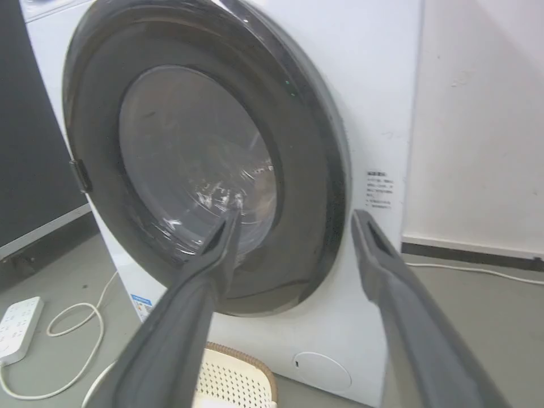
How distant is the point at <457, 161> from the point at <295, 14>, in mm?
~667 mm
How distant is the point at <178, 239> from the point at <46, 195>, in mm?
~876 mm
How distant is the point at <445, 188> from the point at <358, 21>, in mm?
~678 mm
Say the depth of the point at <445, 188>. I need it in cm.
Close to 79.7 cm.
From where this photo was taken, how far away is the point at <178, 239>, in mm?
Estimated at 543 mm.
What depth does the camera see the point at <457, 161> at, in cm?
75.5 cm from the camera.
